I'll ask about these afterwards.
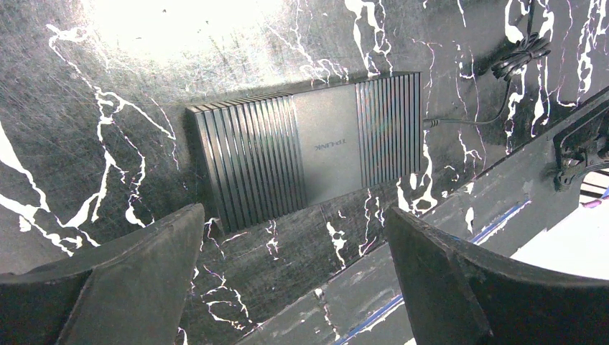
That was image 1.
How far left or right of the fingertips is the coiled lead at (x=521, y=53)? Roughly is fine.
About 8 inches to the right, I think.
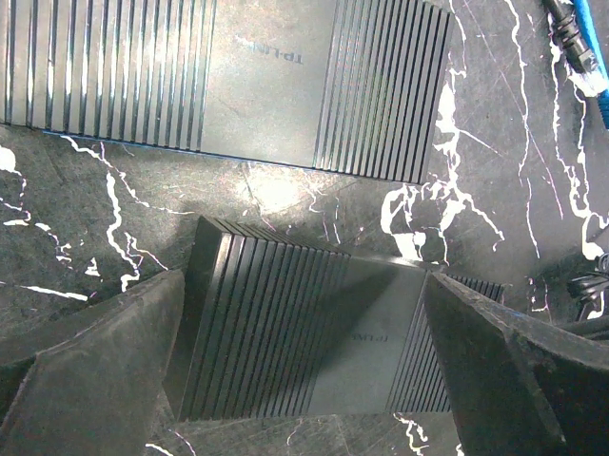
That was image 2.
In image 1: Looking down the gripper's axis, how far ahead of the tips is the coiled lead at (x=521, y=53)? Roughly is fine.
Roughly 7 inches ahead of the tips.
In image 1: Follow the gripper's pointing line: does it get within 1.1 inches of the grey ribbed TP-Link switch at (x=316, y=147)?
Yes
